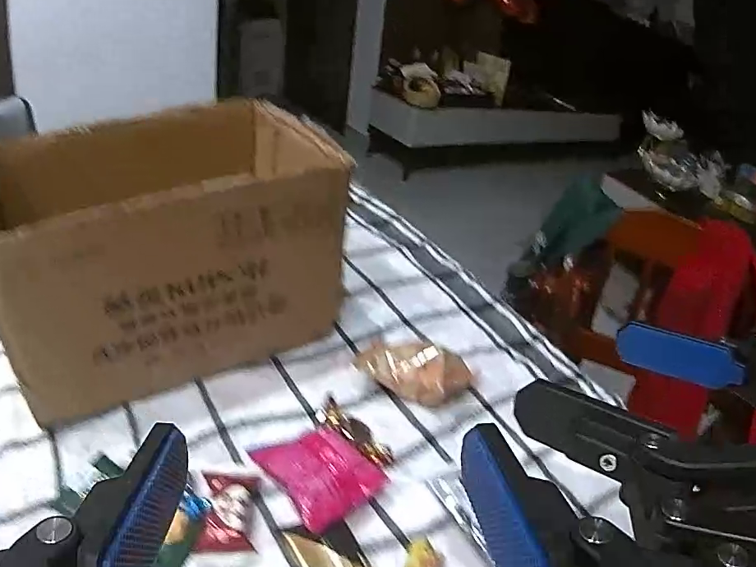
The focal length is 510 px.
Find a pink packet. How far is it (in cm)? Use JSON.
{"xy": [327, 479], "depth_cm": 26.7}
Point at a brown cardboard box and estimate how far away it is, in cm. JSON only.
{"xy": [145, 256], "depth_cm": 26.5}
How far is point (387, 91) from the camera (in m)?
2.394
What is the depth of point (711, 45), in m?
2.891
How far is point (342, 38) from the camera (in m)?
2.720
